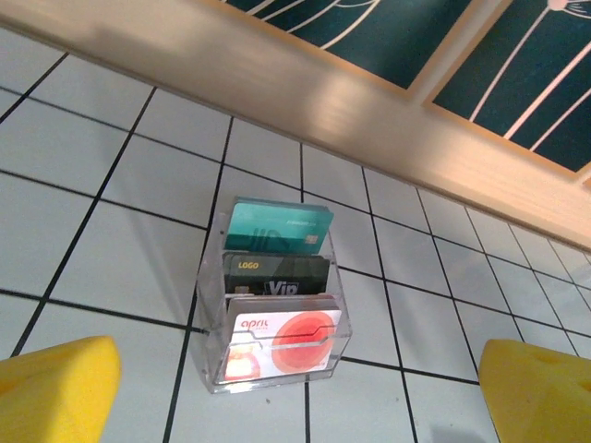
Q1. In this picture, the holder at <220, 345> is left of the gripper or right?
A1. left

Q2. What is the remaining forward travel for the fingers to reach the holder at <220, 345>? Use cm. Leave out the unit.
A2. 11.2

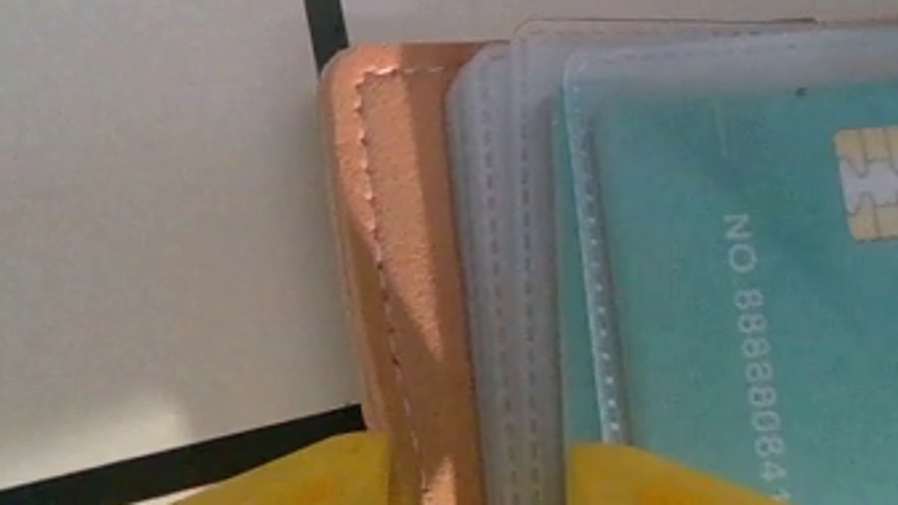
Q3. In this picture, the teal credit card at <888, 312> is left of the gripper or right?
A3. right

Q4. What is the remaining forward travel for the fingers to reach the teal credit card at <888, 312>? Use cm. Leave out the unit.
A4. 1.6

